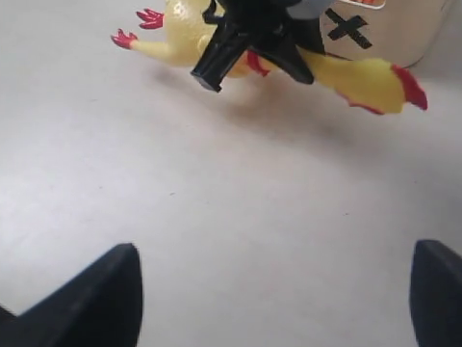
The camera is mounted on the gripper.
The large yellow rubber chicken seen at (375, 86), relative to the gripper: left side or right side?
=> Right, as far as I can tell.
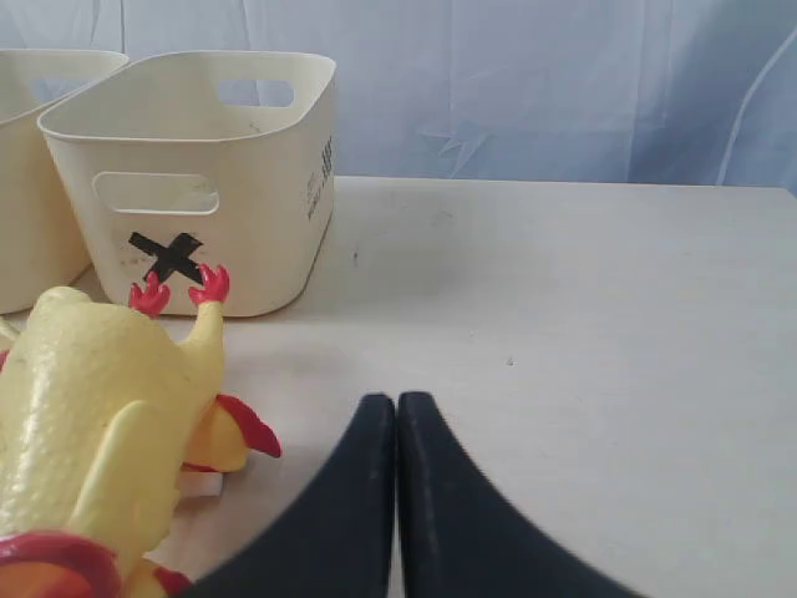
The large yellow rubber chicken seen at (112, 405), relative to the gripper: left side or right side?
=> Left, as far as I can tell.
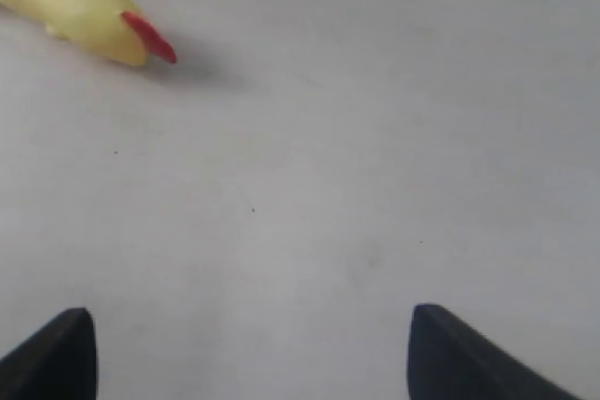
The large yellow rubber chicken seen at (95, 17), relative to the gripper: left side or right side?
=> Left, as far as I can tell.
